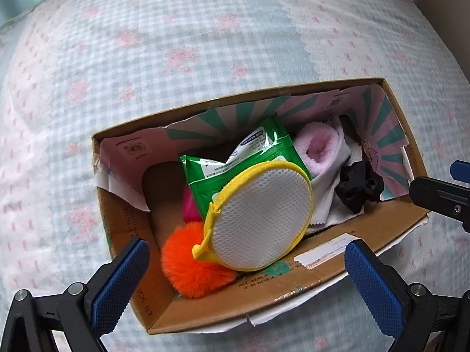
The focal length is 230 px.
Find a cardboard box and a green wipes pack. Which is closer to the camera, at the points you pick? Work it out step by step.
Cardboard box: at (327, 264), depth ~ 18.5 cm
Green wipes pack: at (248, 158), depth ~ 21.1 cm
Depths: 18.5 < 21.1
Closer to the camera: cardboard box
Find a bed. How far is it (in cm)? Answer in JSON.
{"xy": [172, 56], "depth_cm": 29.1}
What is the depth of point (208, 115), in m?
0.196
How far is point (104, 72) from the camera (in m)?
0.273
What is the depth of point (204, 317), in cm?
15.2
